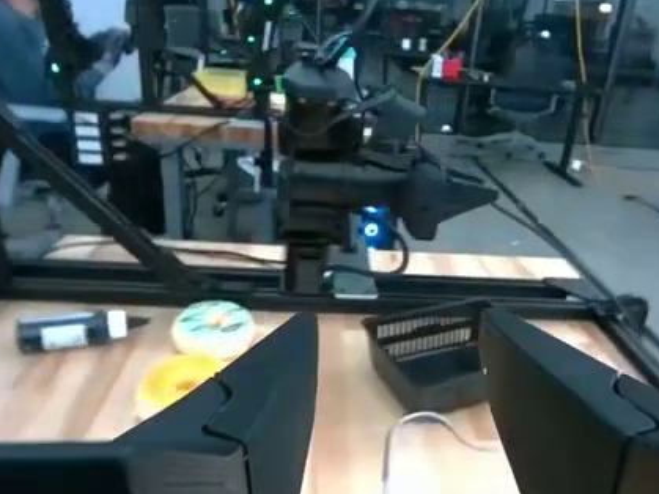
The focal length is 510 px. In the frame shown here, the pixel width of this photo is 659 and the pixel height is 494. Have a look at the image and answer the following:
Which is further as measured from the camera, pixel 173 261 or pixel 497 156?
pixel 497 156

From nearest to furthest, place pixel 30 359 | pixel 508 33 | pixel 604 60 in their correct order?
pixel 30 359
pixel 508 33
pixel 604 60

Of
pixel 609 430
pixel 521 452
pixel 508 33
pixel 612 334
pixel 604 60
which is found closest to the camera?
pixel 609 430

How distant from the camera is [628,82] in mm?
4632

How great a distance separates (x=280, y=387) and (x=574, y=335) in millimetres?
601

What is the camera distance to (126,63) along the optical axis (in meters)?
1.689

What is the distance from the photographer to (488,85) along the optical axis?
4.021 meters

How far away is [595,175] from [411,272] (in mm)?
4451

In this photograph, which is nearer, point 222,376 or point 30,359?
point 222,376

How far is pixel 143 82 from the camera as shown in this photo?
1.663 m

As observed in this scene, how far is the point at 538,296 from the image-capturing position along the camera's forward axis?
25.57 inches

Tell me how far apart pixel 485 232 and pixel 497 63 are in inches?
71.25

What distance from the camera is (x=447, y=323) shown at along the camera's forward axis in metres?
0.548

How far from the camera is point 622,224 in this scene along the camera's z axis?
11.120 ft

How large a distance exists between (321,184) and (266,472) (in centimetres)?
43.1

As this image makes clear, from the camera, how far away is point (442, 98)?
4.764 meters

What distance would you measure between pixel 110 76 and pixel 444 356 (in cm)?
157.0

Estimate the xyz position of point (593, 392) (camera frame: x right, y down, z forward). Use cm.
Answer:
(3.6, 2.0, 6.6)

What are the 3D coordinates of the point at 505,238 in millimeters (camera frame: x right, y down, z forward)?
(1069, -53, 3037)

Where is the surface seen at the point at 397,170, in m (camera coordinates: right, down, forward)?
(0.066, -0.073, 0.489)

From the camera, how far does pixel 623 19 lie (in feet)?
14.442

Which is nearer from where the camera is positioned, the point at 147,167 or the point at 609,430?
the point at 609,430

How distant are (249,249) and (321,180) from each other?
0.983 feet
